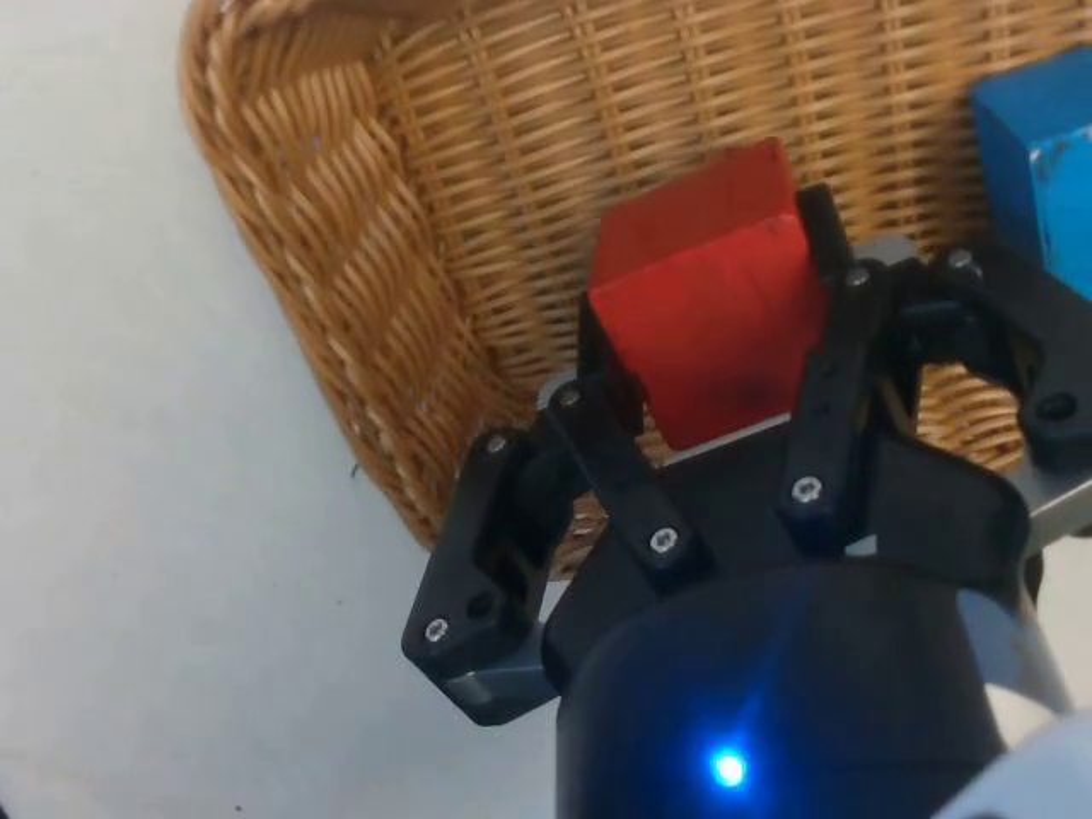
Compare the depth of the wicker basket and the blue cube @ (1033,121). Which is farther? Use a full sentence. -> Ranking the wicker basket and the blue cube @ (1033,121) by depth, the farther comes out as the wicker basket.
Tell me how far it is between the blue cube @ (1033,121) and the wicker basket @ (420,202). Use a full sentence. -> The distance of the blue cube @ (1033,121) from the wicker basket @ (420,202) is about 0.161 meters.
